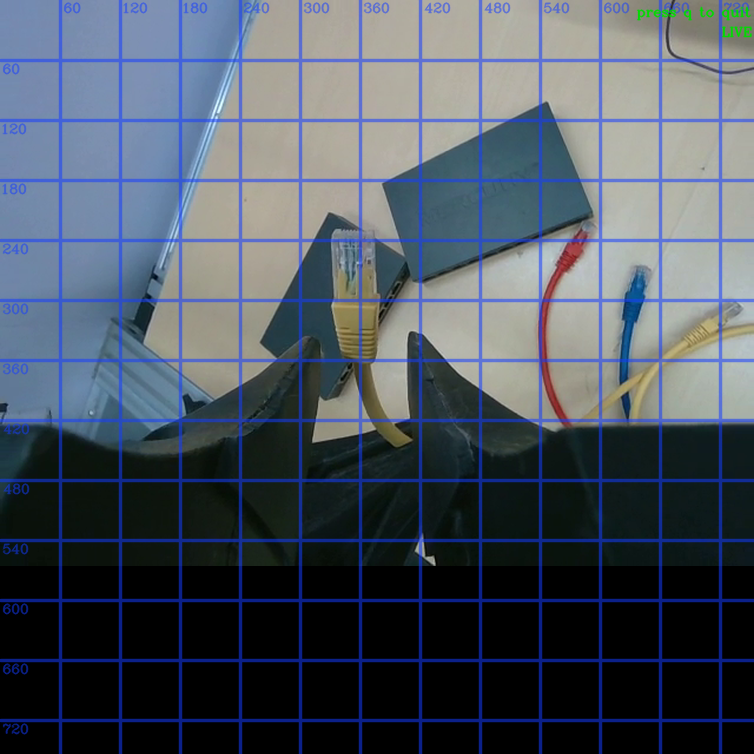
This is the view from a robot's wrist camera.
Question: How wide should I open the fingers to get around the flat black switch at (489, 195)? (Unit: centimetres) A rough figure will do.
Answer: 10 centimeters

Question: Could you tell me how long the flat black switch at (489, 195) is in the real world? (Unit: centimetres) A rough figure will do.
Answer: Maybe 16 centimeters.

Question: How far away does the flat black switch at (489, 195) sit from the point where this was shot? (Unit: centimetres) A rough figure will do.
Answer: The depth is 39 centimeters.

